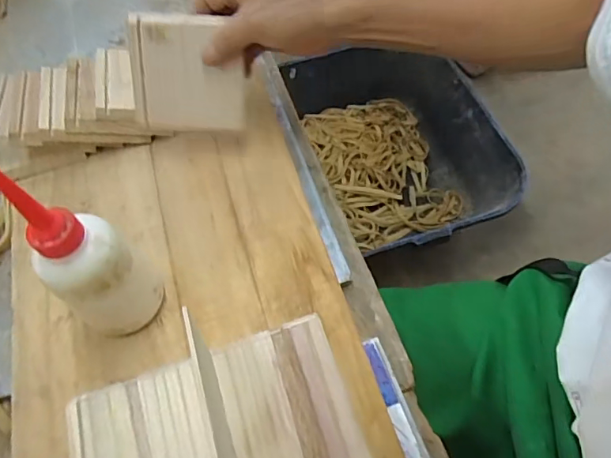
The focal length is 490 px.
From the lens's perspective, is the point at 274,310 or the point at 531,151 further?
the point at 531,151

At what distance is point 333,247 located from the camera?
1.344 feet

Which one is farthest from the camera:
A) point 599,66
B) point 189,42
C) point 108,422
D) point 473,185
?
point 473,185

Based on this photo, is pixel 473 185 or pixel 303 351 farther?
pixel 473 185

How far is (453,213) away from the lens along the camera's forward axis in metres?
1.170

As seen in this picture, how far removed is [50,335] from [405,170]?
38.81 inches

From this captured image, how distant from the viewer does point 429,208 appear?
1182 millimetres

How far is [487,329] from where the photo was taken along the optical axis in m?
0.424

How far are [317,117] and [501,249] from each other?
57.3 cm

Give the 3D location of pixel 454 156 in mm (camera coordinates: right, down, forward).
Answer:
(372, -181, 1213)

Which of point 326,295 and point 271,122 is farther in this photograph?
point 271,122

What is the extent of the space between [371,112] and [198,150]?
3.022ft

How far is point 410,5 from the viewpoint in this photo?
0.366m

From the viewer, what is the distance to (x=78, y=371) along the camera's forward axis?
0.360m

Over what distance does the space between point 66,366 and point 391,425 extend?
0.241m

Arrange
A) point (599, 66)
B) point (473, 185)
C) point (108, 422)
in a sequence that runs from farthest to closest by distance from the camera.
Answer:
point (473, 185) → point (108, 422) → point (599, 66)

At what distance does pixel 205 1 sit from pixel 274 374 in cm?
29.7

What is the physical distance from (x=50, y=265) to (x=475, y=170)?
1039mm

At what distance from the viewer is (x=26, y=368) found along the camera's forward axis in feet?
1.213

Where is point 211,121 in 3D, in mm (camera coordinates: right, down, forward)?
(-84, -96, 435)

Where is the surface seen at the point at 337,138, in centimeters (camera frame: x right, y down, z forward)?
(8.3, -23.1, 124.1)

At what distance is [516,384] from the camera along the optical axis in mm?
388

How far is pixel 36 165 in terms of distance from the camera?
46.4cm
